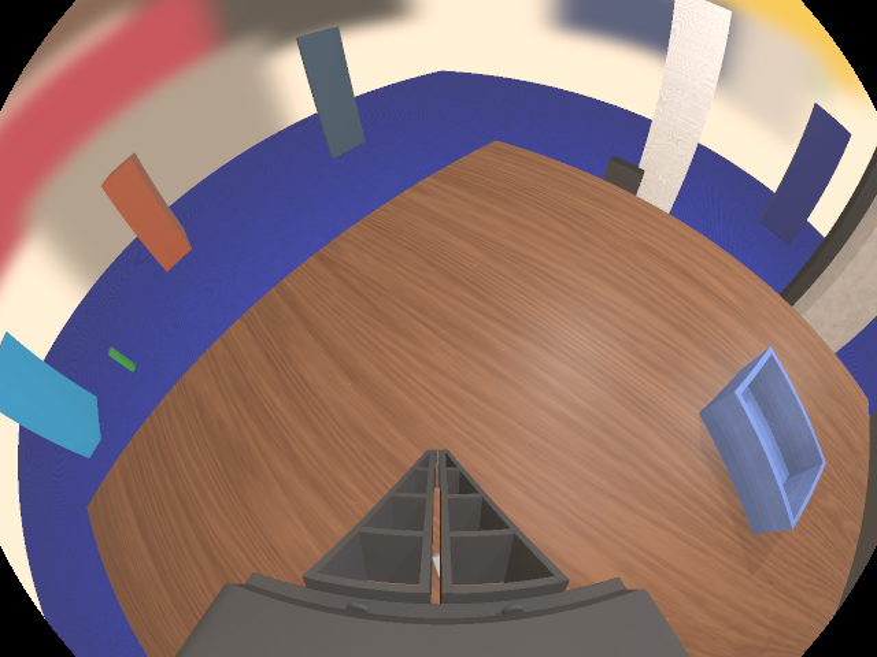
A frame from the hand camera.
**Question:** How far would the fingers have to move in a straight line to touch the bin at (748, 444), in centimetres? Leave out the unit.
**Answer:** 29.2

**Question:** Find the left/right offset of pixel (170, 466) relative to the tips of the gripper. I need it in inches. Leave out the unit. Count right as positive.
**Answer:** -12.7

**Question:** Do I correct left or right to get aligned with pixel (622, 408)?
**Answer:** right

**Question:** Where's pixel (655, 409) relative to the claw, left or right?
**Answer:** right

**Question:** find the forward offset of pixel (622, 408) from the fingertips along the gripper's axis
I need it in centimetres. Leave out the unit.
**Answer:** 10.3

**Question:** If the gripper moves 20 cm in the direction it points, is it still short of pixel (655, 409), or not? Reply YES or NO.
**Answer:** NO

